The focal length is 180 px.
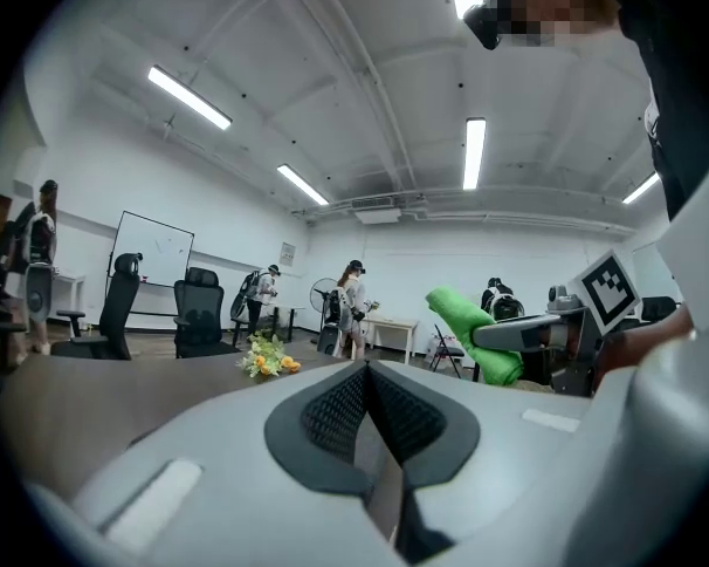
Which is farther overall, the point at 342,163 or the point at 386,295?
the point at 386,295

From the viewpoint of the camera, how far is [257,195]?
3345 millimetres

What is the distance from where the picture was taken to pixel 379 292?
3.877 metres

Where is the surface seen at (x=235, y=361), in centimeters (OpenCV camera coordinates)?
(-48.6, 32.1, 62.3)

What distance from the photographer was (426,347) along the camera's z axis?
3.257 metres

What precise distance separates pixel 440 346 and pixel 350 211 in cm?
361.8

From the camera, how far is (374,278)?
13.039 ft

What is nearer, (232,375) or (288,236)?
(232,375)

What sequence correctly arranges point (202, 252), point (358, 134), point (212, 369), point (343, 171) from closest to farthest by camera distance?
point (212, 369), point (358, 134), point (202, 252), point (343, 171)

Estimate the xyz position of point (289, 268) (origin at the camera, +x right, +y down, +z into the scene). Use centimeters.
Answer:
(-168.6, -37.2, 444.4)

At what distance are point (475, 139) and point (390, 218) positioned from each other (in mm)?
2377

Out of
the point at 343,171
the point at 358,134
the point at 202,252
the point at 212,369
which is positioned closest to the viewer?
the point at 212,369

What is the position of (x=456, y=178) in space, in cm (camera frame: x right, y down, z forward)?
(196.3, -201.5, 277.7)

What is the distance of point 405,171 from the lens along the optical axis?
9.347 ft

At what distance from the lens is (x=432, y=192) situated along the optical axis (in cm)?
306.0

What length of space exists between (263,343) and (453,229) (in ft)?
12.797

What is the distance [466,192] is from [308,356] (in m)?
3.856

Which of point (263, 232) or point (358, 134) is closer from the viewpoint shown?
point (358, 134)

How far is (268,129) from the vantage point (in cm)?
199.7

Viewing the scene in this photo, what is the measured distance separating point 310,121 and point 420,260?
3208mm

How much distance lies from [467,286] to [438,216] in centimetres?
149.0

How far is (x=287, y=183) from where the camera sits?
333.9 centimetres

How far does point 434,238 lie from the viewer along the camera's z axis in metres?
3.498
